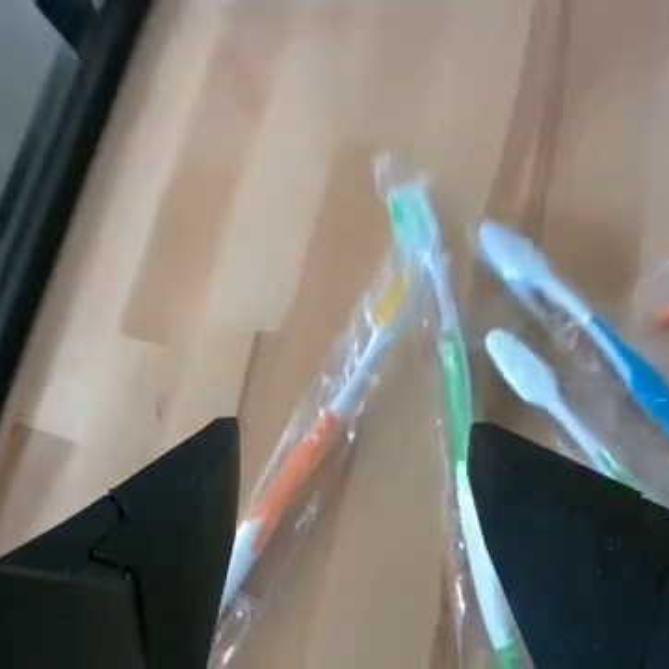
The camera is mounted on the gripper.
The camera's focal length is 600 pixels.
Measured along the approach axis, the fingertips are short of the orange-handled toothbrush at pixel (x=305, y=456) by 116 mm.
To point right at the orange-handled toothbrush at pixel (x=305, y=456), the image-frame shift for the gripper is down.
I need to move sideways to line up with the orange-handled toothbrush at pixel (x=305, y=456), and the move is 9 mm to the left.
